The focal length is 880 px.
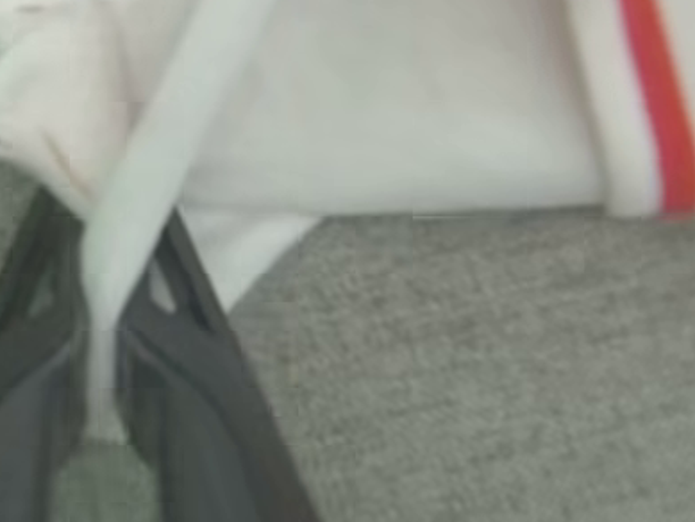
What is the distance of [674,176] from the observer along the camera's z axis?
0.359ft

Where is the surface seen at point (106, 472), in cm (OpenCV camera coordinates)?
(-2.6, 2.4, 9.6)

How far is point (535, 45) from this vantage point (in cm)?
10.5

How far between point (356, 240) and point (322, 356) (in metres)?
0.014

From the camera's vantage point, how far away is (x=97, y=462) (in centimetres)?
9.6

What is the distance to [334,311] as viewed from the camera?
0.341 ft

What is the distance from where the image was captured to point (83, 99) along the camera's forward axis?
88 mm

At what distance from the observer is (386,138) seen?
102 mm

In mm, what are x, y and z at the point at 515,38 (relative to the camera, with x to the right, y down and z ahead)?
(18, -25, 105)

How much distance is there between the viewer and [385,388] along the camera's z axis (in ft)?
0.349

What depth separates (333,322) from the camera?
104mm

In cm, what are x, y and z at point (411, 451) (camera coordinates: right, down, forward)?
(0.6, 2.1, 10.8)

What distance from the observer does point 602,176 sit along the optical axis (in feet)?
0.359
